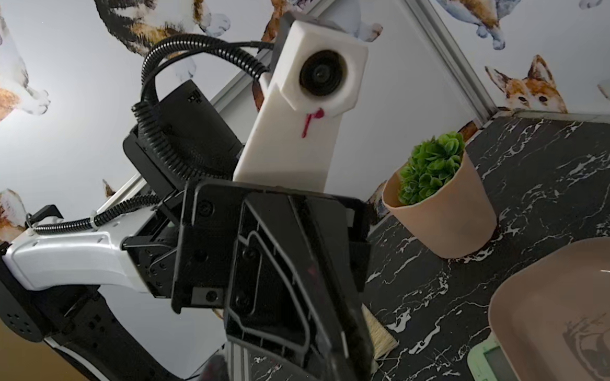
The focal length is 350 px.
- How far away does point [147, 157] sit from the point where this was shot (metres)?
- Point [147, 157] sits about 0.225 metres away.
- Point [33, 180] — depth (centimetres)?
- Around 69.6 centimetres.
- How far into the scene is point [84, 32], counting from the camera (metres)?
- That's 0.649 metres.
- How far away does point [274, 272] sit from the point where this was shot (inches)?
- Looks like 5.6 inches.
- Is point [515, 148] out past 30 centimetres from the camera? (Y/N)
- Y
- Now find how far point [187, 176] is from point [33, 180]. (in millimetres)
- It comes to 696 millimetres.
